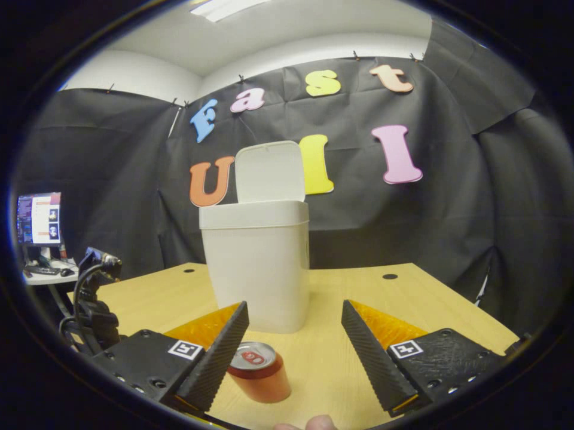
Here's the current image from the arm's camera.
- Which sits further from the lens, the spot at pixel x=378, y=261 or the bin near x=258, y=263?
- the spot at pixel x=378, y=261
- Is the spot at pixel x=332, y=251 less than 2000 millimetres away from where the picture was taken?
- yes
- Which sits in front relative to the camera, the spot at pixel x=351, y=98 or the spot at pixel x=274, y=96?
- the spot at pixel x=351, y=98
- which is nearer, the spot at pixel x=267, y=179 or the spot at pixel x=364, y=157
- the spot at pixel x=267, y=179
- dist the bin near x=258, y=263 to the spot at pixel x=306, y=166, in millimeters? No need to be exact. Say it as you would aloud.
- six hundred one millimetres
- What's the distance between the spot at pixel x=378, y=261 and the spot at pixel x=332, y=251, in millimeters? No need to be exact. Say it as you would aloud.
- one hundred ninety-eight millimetres
